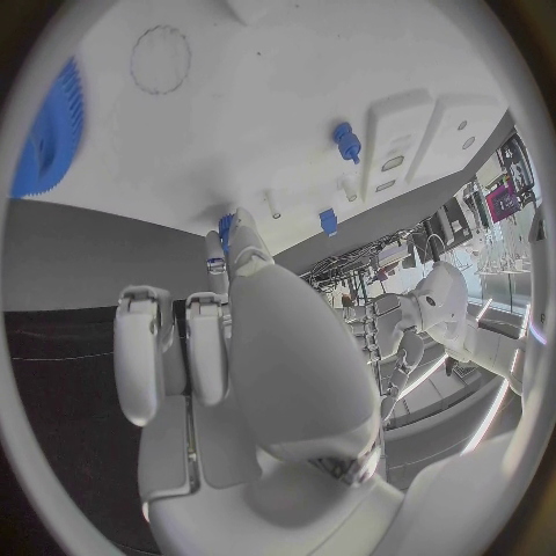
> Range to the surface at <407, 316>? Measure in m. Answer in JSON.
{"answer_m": 0.21}
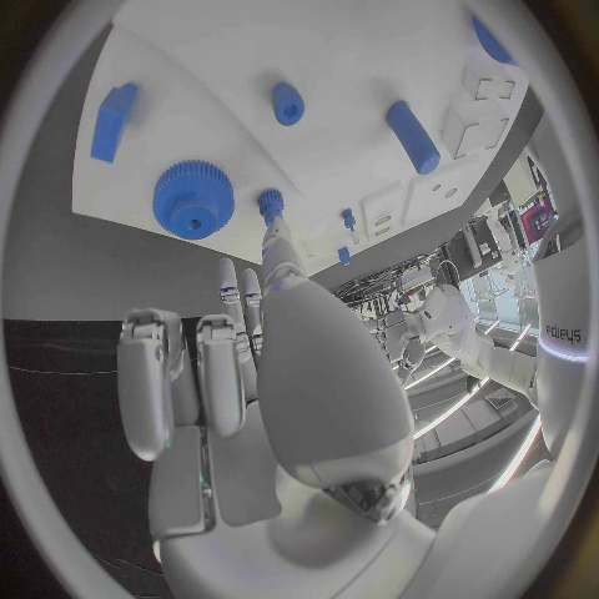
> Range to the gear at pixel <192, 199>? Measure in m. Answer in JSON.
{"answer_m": 0.09}
